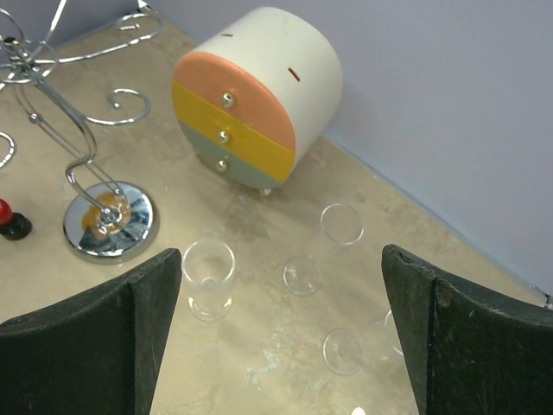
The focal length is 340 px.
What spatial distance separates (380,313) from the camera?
582 mm

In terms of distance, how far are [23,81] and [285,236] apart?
0.430m

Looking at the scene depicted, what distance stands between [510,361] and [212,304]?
51.0 centimetres

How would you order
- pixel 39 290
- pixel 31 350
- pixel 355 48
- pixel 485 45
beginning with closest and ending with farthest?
pixel 31 350 < pixel 485 45 < pixel 39 290 < pixel 355 48

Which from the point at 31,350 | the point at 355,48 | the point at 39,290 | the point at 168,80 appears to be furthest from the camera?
the point at 168,80

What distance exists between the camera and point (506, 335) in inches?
2.58

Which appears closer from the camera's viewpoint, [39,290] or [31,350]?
[31,350]

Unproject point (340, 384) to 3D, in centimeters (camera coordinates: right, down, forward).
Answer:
(8.8, 26.4, 51.7)

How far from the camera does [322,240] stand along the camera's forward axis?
0.626 m

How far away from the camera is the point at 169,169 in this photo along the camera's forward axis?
639 millimetres

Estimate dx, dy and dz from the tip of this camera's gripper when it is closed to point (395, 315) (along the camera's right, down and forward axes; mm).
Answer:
(45, 24, -18)

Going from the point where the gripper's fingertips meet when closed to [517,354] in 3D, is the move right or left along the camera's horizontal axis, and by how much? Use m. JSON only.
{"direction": "right", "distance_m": 0.045}

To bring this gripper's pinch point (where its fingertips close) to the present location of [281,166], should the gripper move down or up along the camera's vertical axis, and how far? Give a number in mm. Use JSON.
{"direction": "up", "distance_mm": 86}

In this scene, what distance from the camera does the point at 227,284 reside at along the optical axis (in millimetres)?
387

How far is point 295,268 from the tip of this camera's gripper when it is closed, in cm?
45.0

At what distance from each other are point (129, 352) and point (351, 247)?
563 mm

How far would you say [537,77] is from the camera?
458 mm

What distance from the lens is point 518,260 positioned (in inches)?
26.24

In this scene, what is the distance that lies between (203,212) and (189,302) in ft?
0.528

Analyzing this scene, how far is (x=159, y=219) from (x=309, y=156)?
32.5 cm

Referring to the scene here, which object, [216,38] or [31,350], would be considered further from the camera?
[216,38]

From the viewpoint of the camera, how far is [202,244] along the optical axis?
1.298ft

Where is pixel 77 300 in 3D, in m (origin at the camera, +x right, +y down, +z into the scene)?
(-0.055, 0.024, 0.090)

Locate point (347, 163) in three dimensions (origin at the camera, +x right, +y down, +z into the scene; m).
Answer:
(0.140, -0.103, 0.724)

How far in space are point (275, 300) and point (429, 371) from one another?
47.2 cm

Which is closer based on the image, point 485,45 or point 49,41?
point 485,45

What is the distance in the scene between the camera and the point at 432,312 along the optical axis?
0.098 meters
